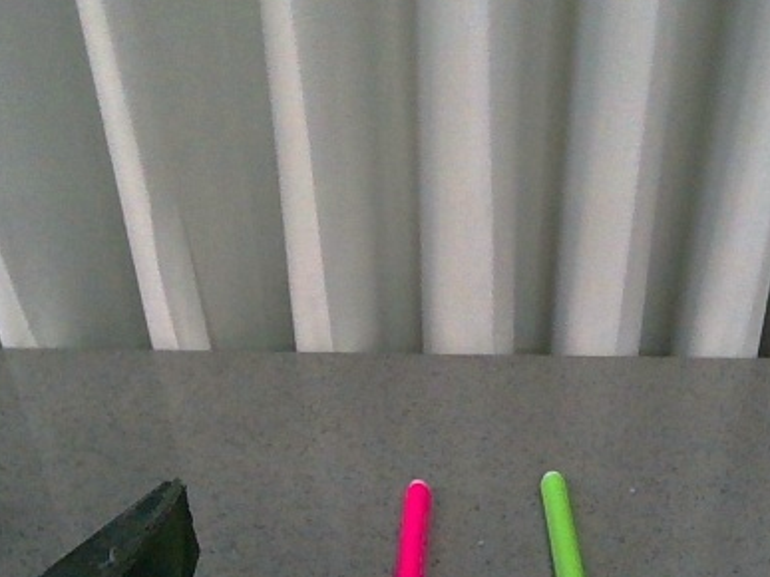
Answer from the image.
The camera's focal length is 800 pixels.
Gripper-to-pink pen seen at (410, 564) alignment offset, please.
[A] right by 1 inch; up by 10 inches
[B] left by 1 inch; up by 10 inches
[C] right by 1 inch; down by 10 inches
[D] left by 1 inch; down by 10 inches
D
